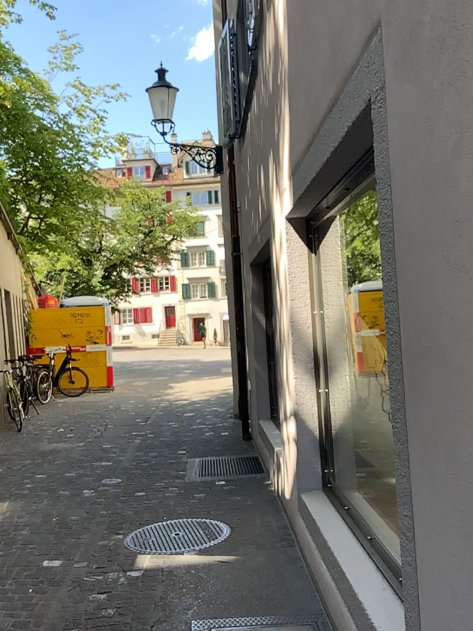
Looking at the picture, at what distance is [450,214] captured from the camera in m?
1.52

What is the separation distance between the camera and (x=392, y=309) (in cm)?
205

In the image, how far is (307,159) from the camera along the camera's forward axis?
333 centimetres

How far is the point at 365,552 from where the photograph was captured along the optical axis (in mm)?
2973

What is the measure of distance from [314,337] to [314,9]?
246cm

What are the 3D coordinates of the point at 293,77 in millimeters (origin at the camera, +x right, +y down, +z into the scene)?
(312, -1295, 3949)

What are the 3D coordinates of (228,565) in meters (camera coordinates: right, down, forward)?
(-0.05, 1.46, 4.32)

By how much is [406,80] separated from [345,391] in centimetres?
282

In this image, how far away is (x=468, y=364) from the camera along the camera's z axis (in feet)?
4.81

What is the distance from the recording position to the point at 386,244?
6.97 ft

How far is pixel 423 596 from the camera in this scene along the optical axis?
186cm

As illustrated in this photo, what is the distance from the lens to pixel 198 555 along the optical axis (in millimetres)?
4538

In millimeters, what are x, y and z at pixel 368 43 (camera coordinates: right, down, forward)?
(380, -781, 2083)

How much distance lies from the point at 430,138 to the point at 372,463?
2324mm

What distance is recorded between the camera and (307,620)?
3.48m
